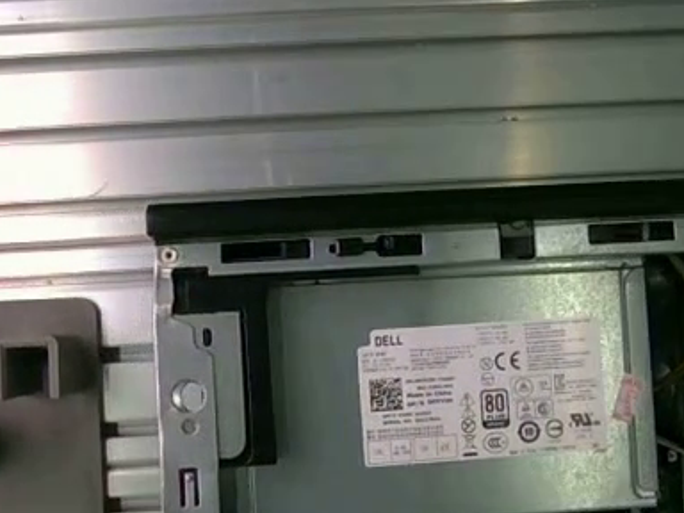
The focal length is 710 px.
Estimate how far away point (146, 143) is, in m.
0.379
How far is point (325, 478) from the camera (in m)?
0.219
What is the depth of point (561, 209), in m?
0.213
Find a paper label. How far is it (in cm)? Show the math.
Position in the image: (488, 389)
Opposite edges: (359, 400), (601, 381)
Size in pixels = sqrt((601 - 359)^2 + (400 - 381)^2) = 243 px
Actual size ≈ 7.7 cm
Distance = focal length * actual size / size in pixels = 710 * 7.7 / 243 = 22.5 cm
